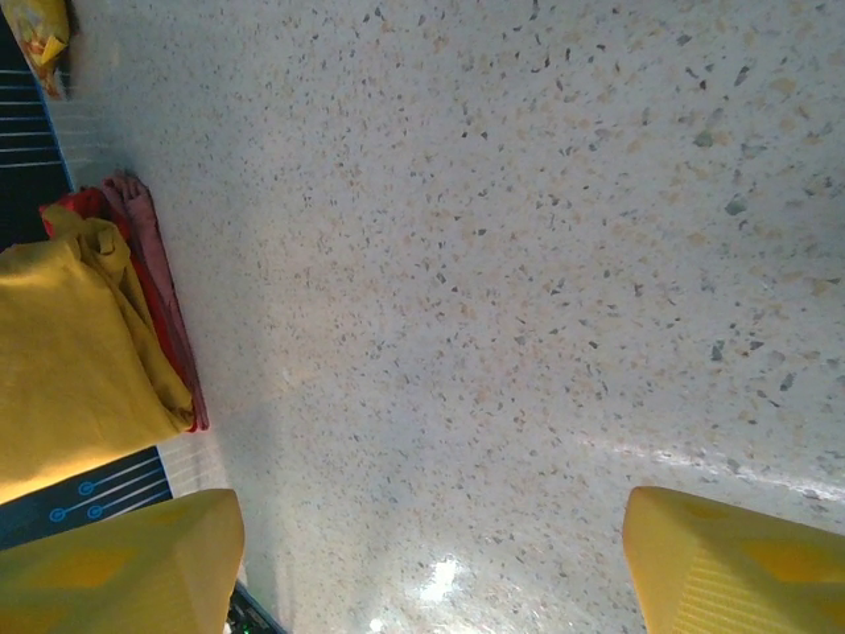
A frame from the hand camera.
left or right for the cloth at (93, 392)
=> Left.
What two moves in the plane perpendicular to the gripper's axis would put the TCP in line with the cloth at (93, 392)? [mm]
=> 273 mm to the left / 164 mm down.
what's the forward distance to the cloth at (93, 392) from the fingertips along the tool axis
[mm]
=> 279 mm.
